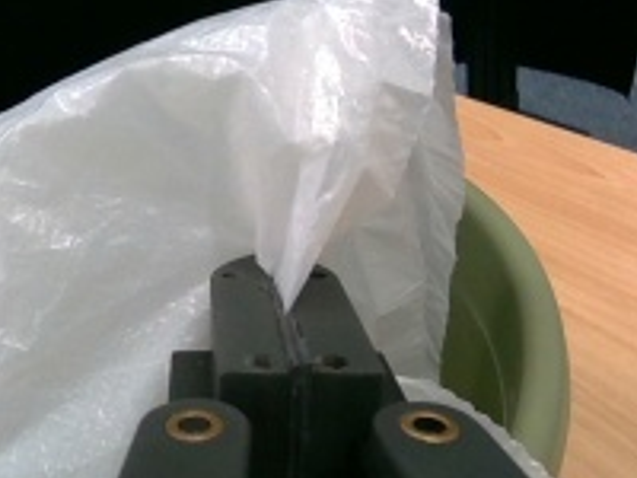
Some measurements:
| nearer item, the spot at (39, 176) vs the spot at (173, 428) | The spot at (173, 428) |
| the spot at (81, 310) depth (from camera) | 12.7cm |
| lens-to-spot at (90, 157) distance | 13.6cm |
